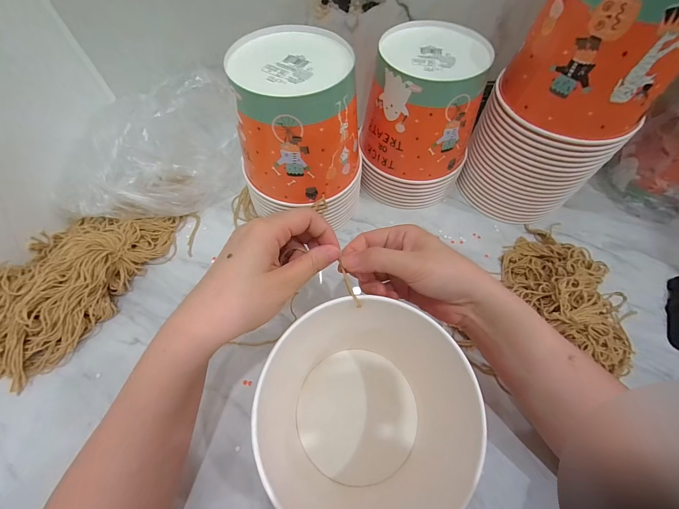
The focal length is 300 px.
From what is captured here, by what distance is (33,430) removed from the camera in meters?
0.322

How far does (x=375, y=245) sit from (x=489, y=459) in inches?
10.08

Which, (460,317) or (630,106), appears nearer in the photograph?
(460,317)

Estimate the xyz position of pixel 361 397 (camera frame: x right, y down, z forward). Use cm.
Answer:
(2.4, 15.8, 33.3)

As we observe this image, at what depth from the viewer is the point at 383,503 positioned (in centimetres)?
28.9

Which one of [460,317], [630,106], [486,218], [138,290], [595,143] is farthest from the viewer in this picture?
[486,218]

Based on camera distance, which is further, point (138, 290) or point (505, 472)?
point (138, 290)

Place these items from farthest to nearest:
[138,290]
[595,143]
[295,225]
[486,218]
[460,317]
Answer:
[486,218], [138,290], [595,143], [460,317], [295,225]

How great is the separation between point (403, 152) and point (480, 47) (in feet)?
0.471

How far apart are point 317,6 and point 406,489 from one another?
0.576m

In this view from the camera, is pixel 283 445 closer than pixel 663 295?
Yes

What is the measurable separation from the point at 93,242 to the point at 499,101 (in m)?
0.533

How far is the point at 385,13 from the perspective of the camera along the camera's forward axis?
0.407 metres

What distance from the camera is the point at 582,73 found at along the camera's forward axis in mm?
290

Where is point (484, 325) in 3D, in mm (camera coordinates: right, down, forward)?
(122, 60, 253)

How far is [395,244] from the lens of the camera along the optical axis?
280 millimetres

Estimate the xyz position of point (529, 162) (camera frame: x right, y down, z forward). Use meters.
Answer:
(0.244, -0.118, 0.388)

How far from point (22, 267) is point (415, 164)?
1.647 ft

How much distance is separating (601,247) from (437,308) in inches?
13.75

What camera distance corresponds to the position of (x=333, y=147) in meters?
0.332

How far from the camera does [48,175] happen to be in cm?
40.0

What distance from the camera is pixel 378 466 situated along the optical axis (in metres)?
0.305

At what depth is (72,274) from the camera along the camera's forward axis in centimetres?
35.3
